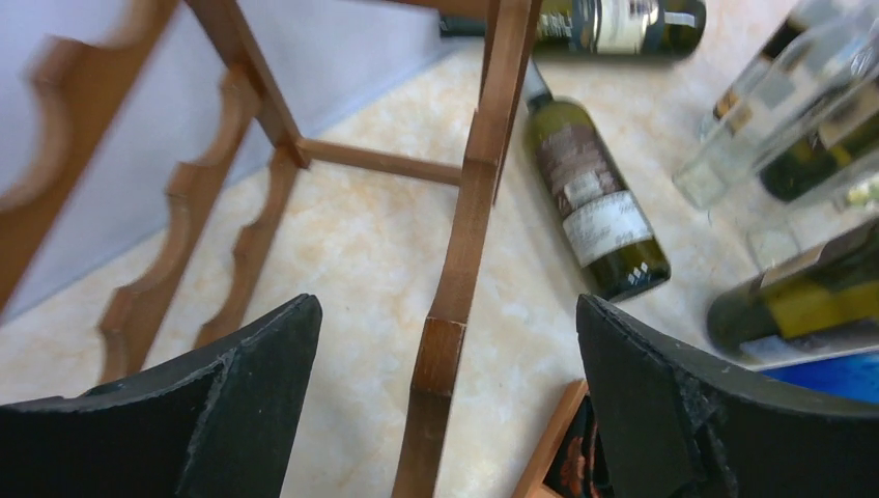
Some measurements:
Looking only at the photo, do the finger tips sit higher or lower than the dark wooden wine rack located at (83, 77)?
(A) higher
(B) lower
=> (B)
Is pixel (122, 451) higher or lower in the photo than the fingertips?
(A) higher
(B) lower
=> (B)
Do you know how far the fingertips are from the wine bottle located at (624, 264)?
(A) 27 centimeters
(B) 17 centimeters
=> (A)
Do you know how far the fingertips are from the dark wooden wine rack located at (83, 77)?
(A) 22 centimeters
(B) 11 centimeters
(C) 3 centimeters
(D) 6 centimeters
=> (A)
